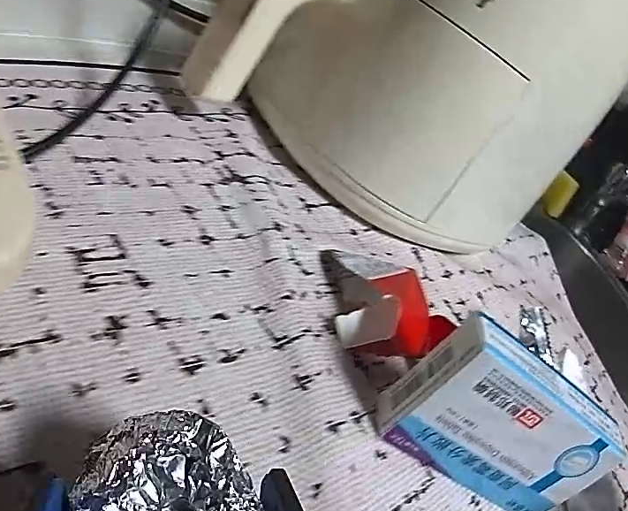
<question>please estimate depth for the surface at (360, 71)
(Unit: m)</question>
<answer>0.298</answer>
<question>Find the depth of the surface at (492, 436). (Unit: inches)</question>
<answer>8.2</answer>
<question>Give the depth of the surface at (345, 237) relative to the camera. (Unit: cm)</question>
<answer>32.2</answer>
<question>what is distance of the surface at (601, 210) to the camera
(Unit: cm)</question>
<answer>70.9</answer>
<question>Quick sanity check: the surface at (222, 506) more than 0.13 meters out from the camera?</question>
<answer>Nope</answer>
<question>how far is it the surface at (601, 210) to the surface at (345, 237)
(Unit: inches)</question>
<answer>22.2</answer>
